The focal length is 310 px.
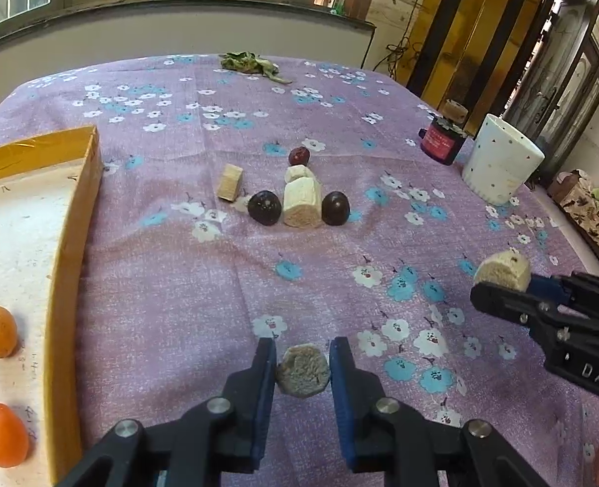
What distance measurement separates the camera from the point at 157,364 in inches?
5.70

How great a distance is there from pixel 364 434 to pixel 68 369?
14.3 cm

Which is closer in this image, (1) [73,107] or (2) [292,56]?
(1) [73,107]

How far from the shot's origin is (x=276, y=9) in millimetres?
984

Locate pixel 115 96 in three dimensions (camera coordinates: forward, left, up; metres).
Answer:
(0.353, 0.267, 0.222)

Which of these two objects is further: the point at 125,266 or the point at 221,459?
the point at 125,266

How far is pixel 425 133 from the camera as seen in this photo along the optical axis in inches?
16.38

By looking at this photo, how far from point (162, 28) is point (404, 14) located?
43.20 inches

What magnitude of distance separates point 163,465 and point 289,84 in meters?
0.539

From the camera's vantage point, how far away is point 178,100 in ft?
1.206

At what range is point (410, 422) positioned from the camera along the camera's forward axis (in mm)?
68

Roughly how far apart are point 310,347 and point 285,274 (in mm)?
91

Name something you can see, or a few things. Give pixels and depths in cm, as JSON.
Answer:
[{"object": "red label", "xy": [443, 140], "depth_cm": 38.3}, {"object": "red date", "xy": [299, 154], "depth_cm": 28.9}, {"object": "white dotted cup", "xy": [500, 165], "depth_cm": 32.5}, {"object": "yellow-rimmed tray", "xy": [71, 243], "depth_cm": 14.9}]

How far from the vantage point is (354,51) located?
124.8 cm

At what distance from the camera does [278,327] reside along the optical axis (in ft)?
0.586

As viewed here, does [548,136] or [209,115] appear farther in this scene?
[548,136]

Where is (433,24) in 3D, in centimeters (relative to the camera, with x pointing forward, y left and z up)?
(110.0, -63.9, 107.9)

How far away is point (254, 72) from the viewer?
49.5 cm
